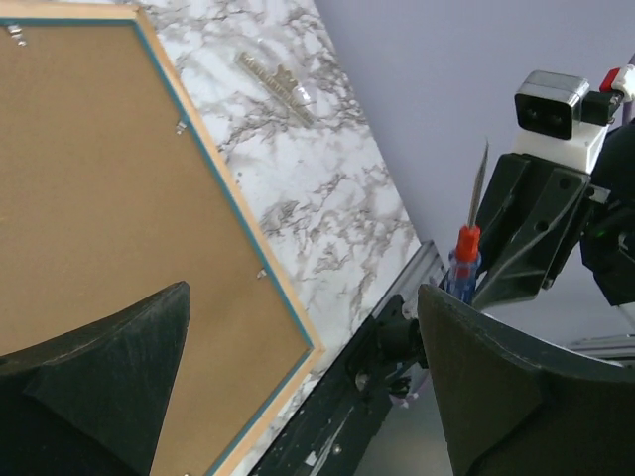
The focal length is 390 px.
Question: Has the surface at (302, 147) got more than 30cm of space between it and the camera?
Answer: Yep

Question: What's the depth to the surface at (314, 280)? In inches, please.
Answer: The estimated depth of the surface at (314, 280) from the camera is 20.9in.

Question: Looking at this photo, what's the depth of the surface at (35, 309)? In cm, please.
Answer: From the lens, the surface at (35, 309) is about 27.7cm away.

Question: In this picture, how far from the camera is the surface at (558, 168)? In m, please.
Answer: The range from the camera to the surface at (558, 168) is 0.282m.

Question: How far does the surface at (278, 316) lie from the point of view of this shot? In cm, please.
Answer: The surface at (278, 316) lies at roughly 45.2cm from the camera.

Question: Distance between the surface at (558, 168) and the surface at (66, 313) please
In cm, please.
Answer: Taking depth into account, the surface at (558, 168) and the surface at (66, 313) are 38.2cm apart.

